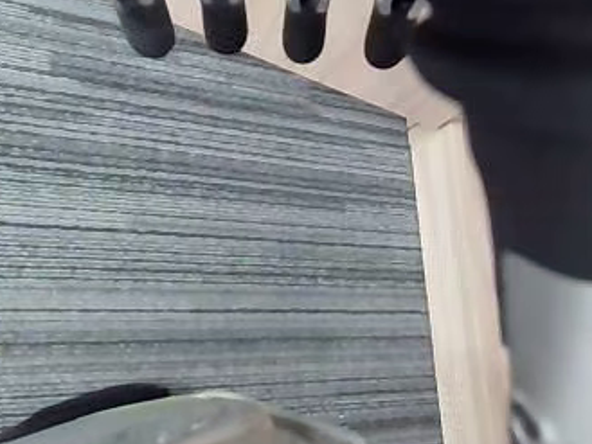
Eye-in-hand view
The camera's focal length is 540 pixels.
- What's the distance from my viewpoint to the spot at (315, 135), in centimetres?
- 53.3 centimetres, roughly.
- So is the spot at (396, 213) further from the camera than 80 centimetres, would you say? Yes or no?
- no
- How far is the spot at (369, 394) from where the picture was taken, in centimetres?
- It's about 49.7 centimetres away.
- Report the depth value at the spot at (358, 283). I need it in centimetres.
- The depth is 51.7 centimetres.
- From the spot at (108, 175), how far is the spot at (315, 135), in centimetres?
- Around 19.9 centimetres.
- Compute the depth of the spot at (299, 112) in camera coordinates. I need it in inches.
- 20.9 inches from the camera.
